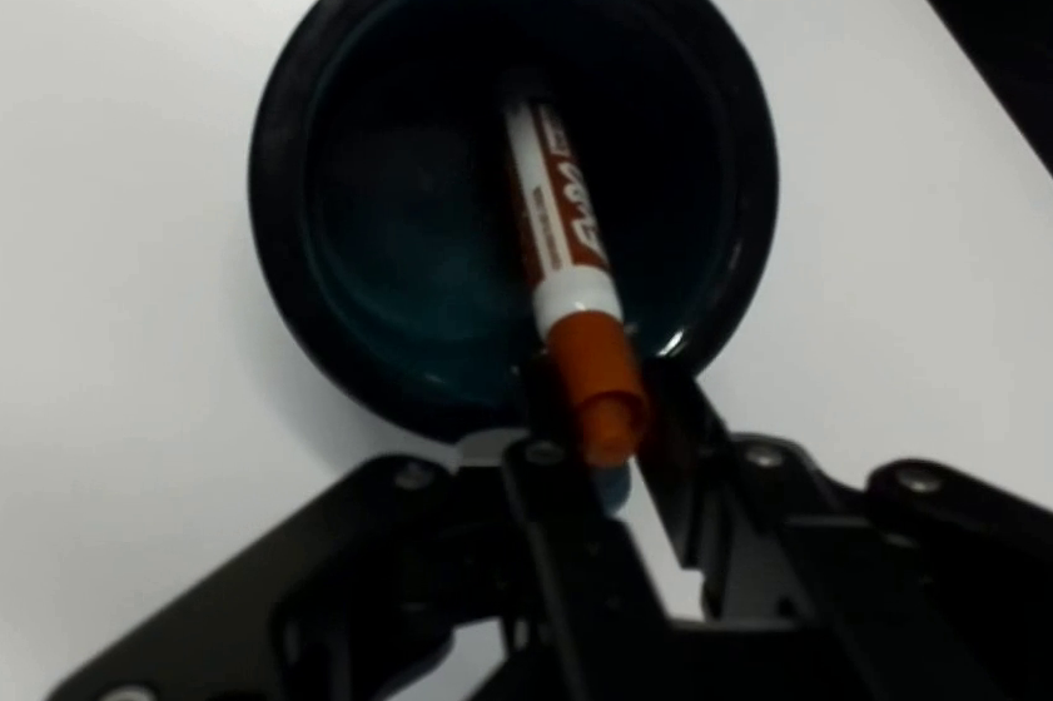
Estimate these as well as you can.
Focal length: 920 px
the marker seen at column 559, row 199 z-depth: 7.0 inches
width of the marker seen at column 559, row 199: 0.6 inches
